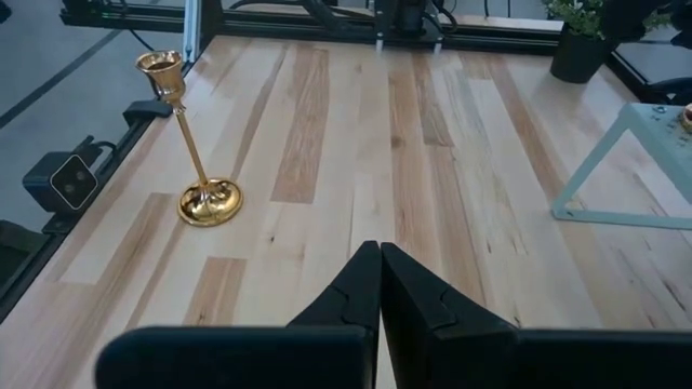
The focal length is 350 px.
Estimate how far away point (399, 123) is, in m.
0.474
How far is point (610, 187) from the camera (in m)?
0.404
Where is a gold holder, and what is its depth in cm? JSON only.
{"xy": [210, 203], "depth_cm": 35.3}
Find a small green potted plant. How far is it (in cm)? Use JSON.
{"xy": [585, 48], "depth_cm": 51.8}
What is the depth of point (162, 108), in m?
0.468
